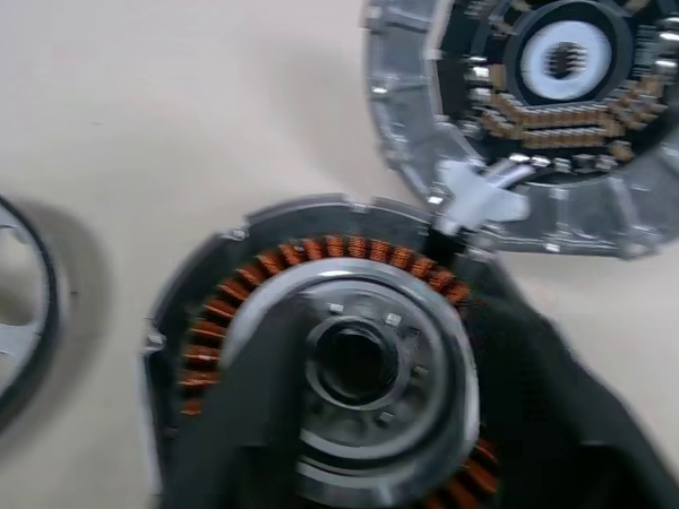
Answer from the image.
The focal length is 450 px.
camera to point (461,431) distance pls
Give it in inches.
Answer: About 3.7 inches.
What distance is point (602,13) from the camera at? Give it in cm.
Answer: About 9.3 centimetres.
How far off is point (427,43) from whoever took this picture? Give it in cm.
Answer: About 10.8 centimetres.
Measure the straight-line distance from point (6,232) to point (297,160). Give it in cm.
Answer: About 9.5 centimetres.
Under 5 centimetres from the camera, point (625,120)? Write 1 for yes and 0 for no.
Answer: 0
